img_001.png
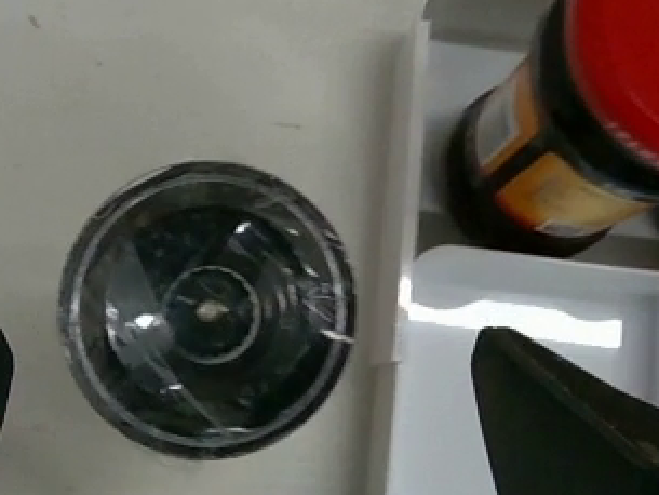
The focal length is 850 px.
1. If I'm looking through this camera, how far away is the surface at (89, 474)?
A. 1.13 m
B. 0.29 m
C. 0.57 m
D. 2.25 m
B. 0.29 m
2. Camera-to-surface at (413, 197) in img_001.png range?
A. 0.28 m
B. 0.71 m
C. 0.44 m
A. 0.28 m
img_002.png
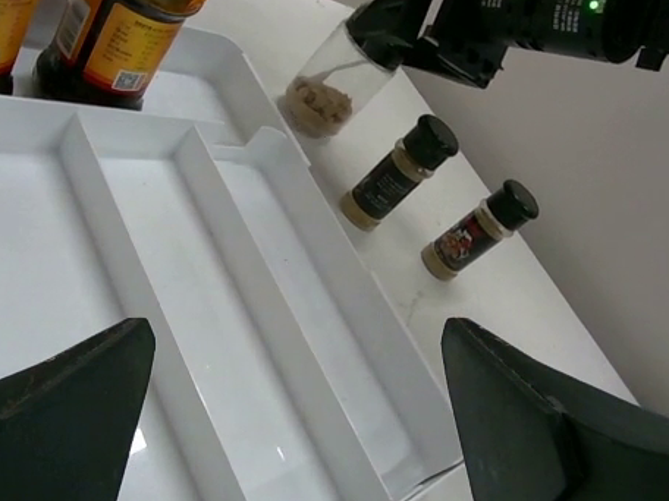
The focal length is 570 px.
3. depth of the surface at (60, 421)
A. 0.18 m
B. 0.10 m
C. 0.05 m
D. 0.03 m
B. 0.10 m
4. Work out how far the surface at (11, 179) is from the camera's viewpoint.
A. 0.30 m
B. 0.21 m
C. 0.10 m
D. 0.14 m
A. 0.30 m
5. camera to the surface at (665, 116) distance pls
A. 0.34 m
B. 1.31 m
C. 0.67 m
C. 0.67 m
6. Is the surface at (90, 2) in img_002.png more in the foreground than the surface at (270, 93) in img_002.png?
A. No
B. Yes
B. Yes
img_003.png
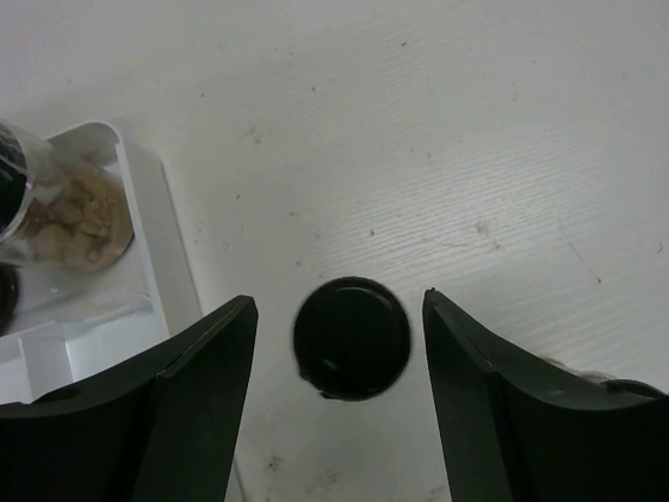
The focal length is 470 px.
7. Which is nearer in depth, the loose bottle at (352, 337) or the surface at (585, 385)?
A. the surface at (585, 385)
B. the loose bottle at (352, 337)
A. the surface at (585, 385)
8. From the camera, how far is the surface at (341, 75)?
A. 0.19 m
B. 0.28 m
B. 0.28 m
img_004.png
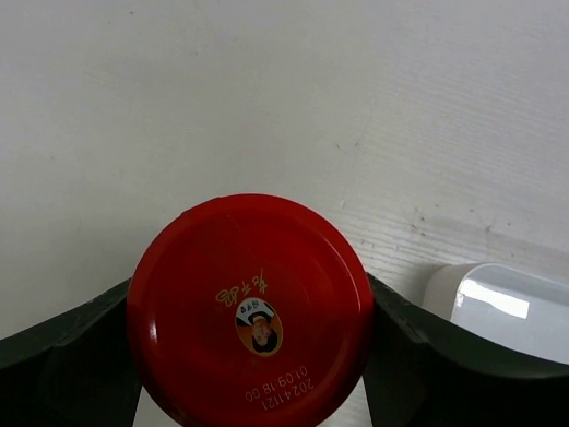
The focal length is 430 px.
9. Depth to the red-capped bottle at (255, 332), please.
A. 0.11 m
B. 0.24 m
A. 0.11 m
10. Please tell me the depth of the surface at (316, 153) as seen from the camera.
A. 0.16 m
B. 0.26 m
B. 0.26 m
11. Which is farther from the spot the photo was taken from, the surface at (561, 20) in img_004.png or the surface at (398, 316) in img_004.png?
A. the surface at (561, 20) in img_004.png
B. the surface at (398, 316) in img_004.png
A. the surface at (561, 20) in img_004.png
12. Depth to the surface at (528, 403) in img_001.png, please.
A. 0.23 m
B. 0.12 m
B. 0.12 m
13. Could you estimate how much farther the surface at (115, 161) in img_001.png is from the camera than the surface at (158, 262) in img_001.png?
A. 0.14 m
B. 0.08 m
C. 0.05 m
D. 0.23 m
A. 0.14 m
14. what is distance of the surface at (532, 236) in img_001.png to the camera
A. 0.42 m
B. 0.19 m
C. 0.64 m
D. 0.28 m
D. 0.28 m
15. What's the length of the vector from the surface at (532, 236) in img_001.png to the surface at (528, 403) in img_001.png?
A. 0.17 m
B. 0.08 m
A. 0.17 m
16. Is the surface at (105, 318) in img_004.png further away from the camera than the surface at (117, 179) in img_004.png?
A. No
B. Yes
A. No
